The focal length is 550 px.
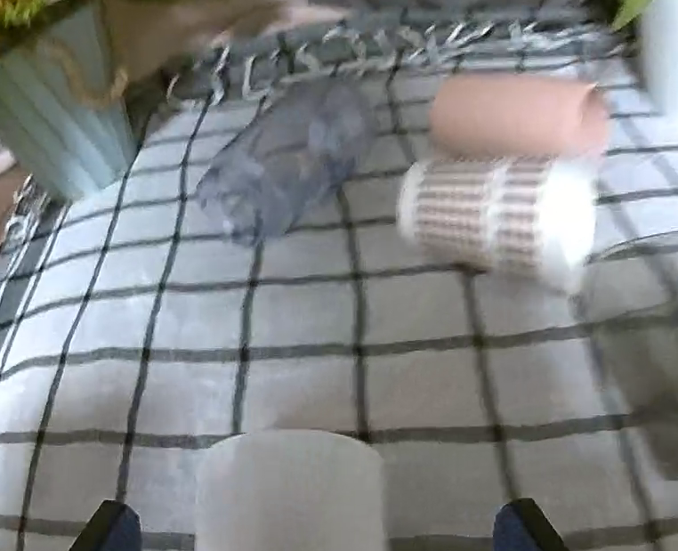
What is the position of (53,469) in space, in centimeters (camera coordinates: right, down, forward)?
(-15.0, 9.8, 24.6)

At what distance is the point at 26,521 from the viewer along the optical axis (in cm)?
22.5

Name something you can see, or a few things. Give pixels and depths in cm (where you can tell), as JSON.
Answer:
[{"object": "sunflower pot", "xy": [60, 124], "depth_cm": 39.4}, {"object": "clear bluish cup", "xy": [287, 164]}, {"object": "checked paper cup", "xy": [496, 215], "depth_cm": 25.1}, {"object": "checked cloth", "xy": [488, 372], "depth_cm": 24.5}, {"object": "pink cup", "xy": [515, 116], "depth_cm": 30.8}, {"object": "frosted white cup", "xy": [292, 536]}]

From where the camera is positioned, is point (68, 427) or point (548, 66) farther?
point (548, 66)

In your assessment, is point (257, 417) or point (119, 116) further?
point (119, 116)

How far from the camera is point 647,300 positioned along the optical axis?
25.8 centimetres

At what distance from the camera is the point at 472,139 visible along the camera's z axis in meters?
0.334

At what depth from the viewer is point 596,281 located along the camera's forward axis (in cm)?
27.3

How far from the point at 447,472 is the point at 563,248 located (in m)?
0.112

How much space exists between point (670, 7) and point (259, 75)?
375 mm

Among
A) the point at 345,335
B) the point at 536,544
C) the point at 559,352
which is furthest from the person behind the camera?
the point at 345,335

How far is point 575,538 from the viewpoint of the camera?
0.594 feet

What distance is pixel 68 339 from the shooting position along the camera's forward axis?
314 millimetres

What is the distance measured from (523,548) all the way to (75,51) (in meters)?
0.431

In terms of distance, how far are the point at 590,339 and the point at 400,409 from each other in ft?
0.330

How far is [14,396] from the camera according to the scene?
0.947 ft

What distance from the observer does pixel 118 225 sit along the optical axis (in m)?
0.400

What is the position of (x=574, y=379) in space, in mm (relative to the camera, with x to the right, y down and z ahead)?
(109, 45, 233)
